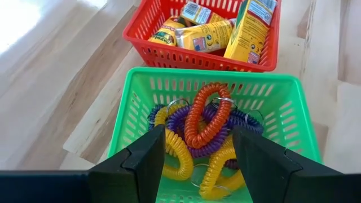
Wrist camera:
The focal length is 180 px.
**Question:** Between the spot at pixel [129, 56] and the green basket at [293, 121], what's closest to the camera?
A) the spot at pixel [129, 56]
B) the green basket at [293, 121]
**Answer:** B) the green basket at [293, 121]

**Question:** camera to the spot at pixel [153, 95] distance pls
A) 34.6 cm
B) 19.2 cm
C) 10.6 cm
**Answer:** B) 19.2 cm

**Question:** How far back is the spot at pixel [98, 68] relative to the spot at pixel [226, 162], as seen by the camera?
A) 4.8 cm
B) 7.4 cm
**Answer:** B) 7.4 cm

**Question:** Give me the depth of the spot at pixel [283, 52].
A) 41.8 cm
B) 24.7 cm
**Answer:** B) 24.7 cm

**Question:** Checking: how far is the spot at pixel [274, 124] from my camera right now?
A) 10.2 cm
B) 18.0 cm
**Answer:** B) 18.0 cm

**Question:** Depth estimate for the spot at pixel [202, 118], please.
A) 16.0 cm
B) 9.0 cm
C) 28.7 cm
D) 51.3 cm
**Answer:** A) 16.0 cm

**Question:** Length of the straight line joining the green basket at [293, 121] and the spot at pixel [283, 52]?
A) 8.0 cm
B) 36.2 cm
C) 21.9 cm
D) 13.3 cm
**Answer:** D) 13.3 cm

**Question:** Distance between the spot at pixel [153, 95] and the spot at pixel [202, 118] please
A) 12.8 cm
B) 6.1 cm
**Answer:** B) 6.1 cm

